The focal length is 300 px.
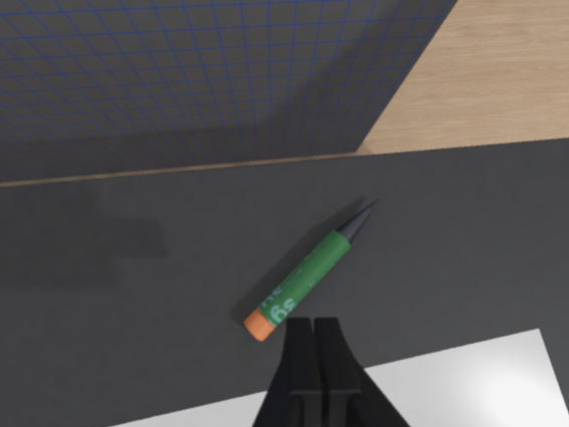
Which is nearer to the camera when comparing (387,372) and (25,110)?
(387,372)

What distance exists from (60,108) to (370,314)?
656 mm

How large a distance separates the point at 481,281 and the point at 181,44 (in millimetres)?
479

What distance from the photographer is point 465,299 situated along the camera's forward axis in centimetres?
20.2

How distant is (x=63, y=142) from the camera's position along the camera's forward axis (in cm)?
68.5

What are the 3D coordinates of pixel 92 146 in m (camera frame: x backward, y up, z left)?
(-0.717, 0.160, 0.461)

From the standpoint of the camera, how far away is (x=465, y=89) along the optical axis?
3.269ft

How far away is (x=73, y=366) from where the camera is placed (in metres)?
0.184

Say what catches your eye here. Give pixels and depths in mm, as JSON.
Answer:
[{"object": "marker", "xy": [306, 276], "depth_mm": 185}]

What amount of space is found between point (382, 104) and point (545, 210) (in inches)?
20.22

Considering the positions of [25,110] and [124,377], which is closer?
[124,377]

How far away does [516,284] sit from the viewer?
0.672 feet

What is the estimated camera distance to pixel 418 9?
1.378 ft

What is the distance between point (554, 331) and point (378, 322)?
0.400 feet

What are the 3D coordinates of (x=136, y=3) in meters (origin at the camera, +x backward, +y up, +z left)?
(-0.369, 0.263, 0.185)

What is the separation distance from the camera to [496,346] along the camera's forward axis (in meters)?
0.195

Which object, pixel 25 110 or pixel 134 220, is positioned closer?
pixel 134 220

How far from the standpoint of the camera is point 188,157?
838 mm
